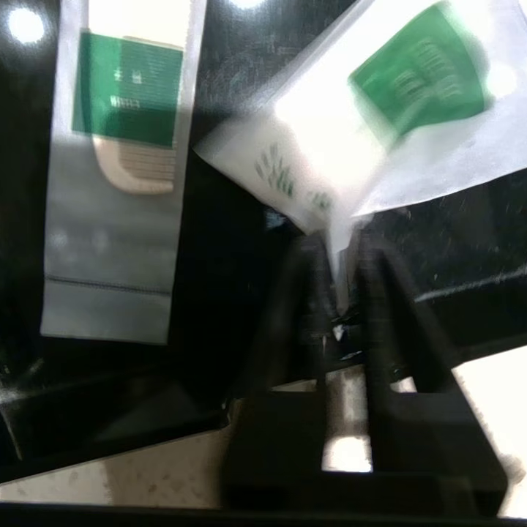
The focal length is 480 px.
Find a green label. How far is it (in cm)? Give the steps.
Location: (126, 68)
Opposite edges: (76, 81), (177, 98)
Size in the image = √((177 - 76)² + (98 - 81)²) = 102 px
Real size ≈ 2.9 cm
Distance from the camera = focal length · real size / size in the image = 480 · 2.9 / 102 = 13.6 cm
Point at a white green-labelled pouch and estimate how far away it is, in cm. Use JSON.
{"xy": [413, 110], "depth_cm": 11.3}
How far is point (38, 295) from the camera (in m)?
0.15
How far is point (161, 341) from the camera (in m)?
0.16
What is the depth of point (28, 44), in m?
0.14
